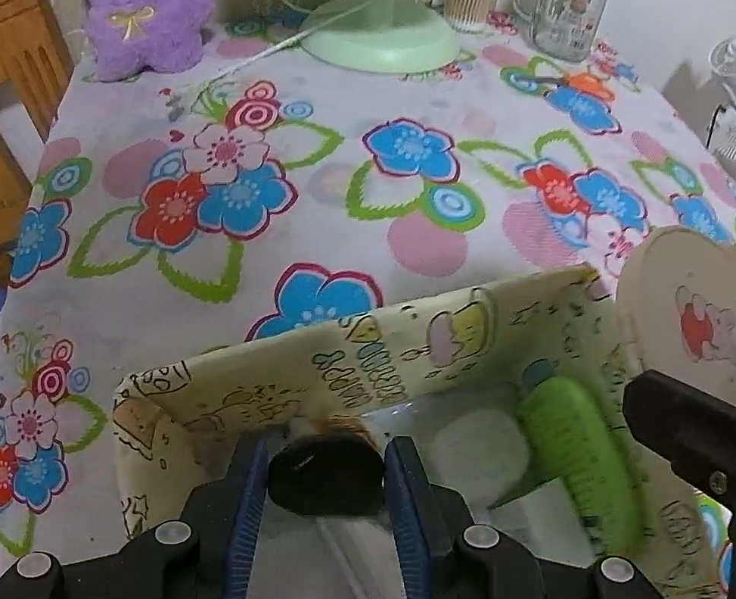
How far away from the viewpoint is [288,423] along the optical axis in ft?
0.638

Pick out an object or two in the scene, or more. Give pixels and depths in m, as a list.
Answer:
- storage box [392, 381]: 0.196 m

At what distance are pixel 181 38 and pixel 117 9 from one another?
75 mm

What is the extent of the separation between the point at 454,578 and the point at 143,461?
108mm

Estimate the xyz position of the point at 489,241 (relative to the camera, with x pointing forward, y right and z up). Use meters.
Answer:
(0.311, 0.083, 0.040)

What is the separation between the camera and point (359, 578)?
0.143m

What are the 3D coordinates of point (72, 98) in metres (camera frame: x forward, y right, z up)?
(0.387, -0.305, 0.221)

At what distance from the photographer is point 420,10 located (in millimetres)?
468

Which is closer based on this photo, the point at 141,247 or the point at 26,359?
the point at 26,359

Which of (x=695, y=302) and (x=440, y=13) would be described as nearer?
(x=695, y=302)

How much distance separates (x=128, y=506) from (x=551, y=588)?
11.8 cm

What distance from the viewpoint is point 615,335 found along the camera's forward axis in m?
0.169

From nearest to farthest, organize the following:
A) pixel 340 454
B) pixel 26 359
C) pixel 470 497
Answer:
1. pixel 340 454
2. pixel 470 497
3. pixel 26 359

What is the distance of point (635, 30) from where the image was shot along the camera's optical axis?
1.989ft

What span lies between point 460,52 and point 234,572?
520mm

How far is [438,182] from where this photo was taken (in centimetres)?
33.9

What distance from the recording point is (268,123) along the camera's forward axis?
1.196ft

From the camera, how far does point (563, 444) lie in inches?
7.42
